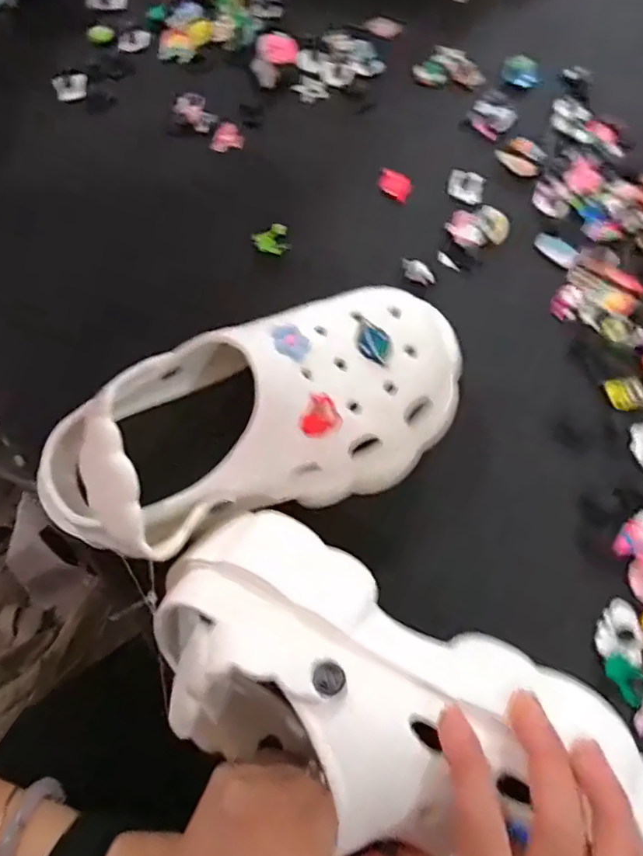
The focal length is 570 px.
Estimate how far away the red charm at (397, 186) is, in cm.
46.8
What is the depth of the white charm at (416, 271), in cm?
43.8
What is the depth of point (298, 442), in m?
0.30
